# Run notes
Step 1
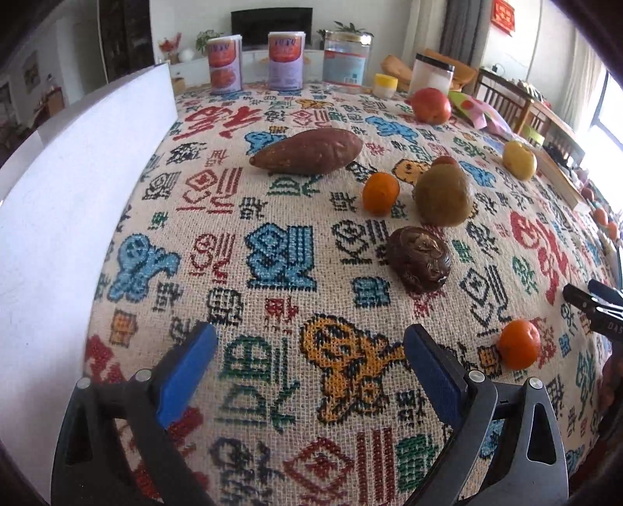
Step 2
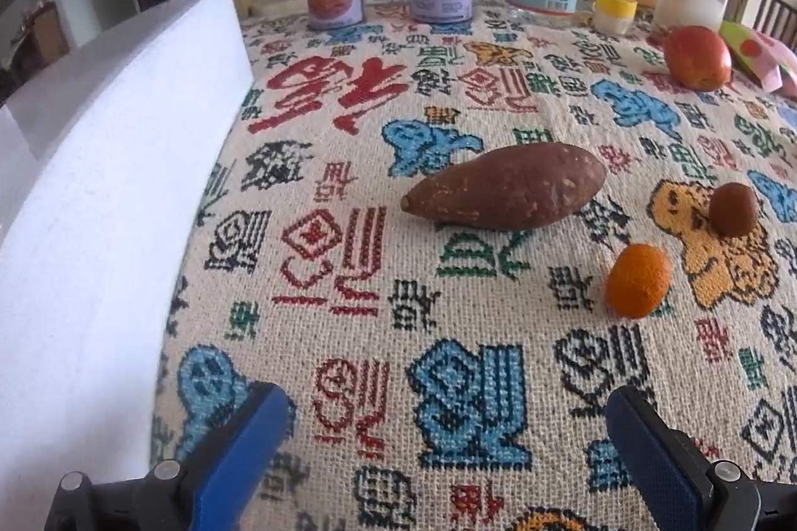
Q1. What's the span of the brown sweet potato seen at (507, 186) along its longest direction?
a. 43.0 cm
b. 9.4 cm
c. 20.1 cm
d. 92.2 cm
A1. b. 9.4 cm

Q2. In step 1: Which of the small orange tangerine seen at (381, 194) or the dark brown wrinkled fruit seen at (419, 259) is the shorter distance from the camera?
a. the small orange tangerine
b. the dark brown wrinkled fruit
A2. b. the dark brown wrinkled fruit

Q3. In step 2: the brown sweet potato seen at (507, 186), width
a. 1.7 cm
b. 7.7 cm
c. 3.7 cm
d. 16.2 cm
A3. c. 3.7 cm

